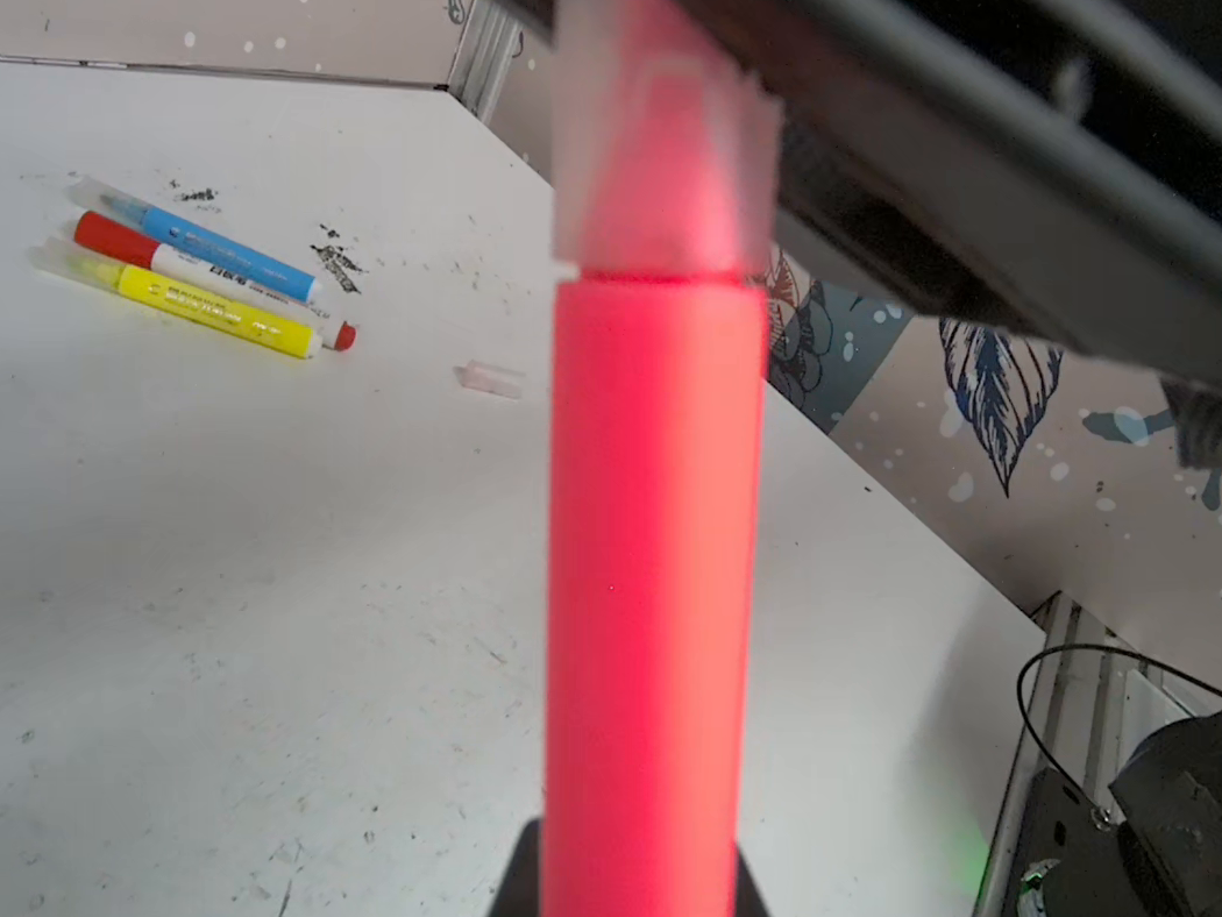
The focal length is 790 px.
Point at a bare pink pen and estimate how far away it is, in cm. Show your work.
Location: (660, 524)
Edges: (550, 519), (754, 523)
Size in the image = √((754 - 550)² + (523 - 519)²) = 204 px
True size ≈ 1.4 cm
Distance from the camera = focal length · true size / size in the image = 790 · 1.4 / 204 = 5.4 cm
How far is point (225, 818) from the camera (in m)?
0.259
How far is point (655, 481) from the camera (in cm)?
5.2
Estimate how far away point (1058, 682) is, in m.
0.539
